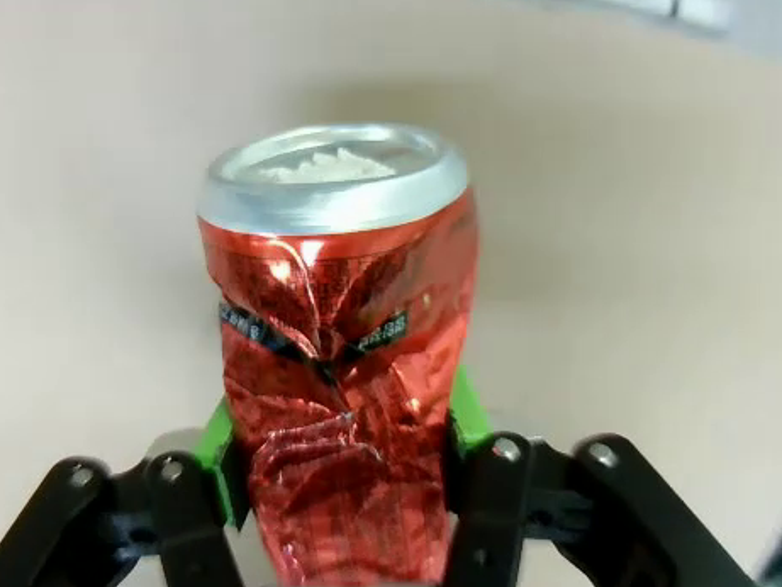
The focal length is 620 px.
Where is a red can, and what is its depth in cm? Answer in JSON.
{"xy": [340, 228], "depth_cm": 11.1}
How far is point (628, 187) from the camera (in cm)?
19.9
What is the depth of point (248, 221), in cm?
11.3
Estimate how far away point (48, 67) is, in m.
0.182
